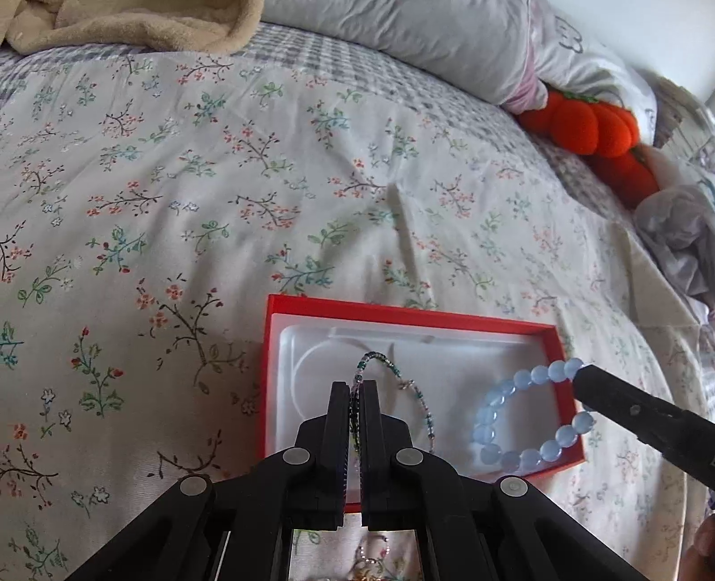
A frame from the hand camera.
Pixel (x=486, y=326) is it farther from camera than pixel (x=333, y=464)? yes
Do you have the red box in sight? yes
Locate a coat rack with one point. not in view
